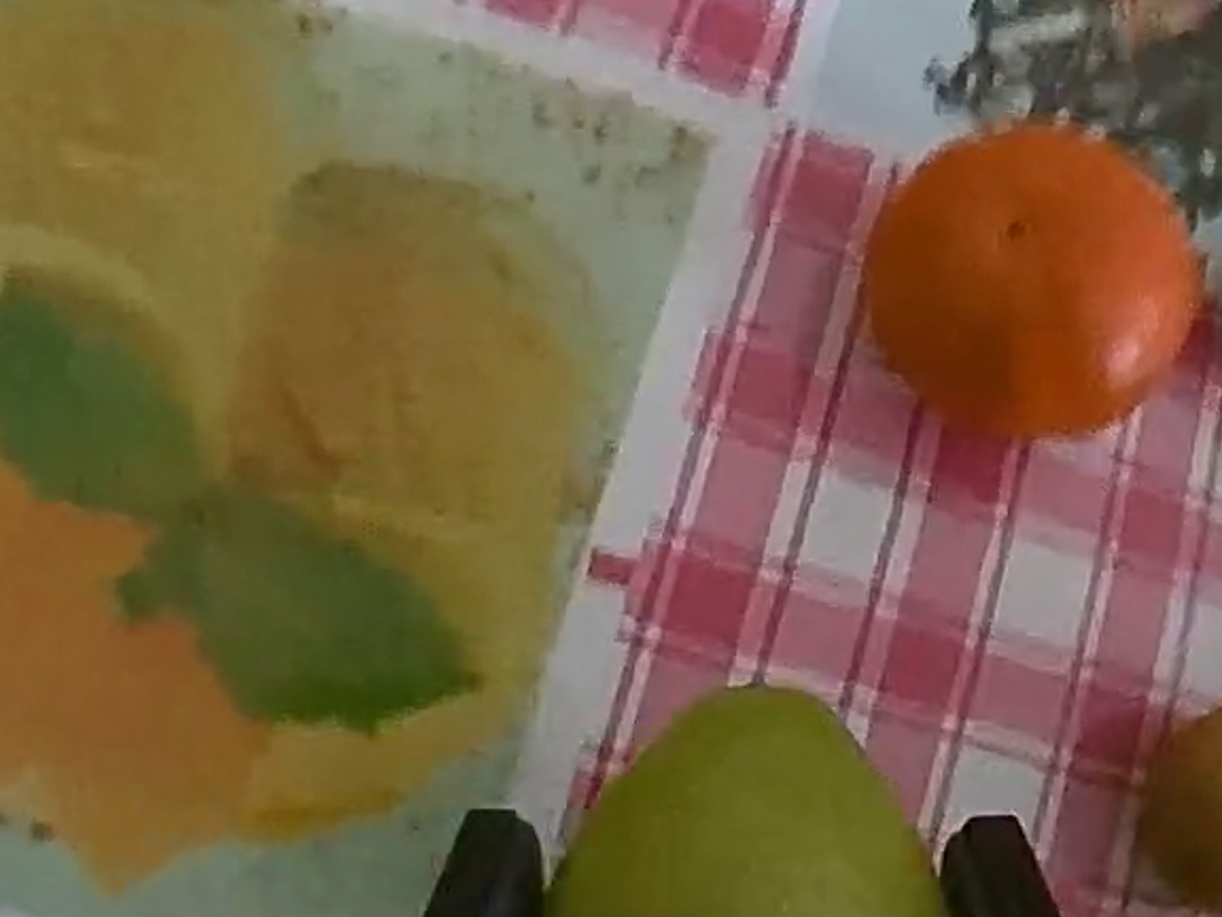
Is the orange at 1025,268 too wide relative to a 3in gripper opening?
No.
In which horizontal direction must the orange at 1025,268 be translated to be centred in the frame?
Left.
